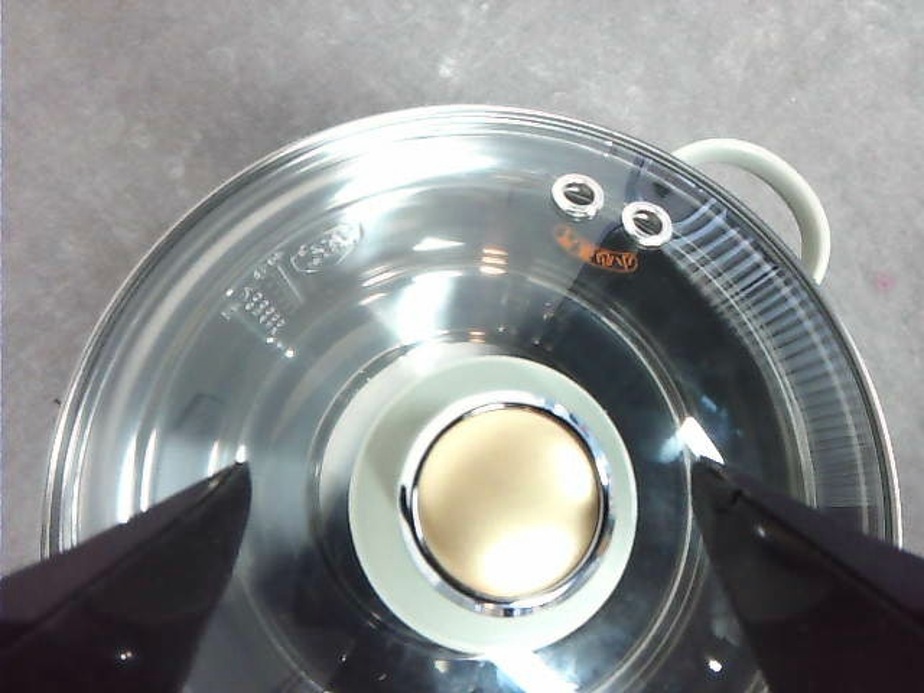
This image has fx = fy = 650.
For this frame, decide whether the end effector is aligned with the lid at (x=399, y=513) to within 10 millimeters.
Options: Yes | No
No
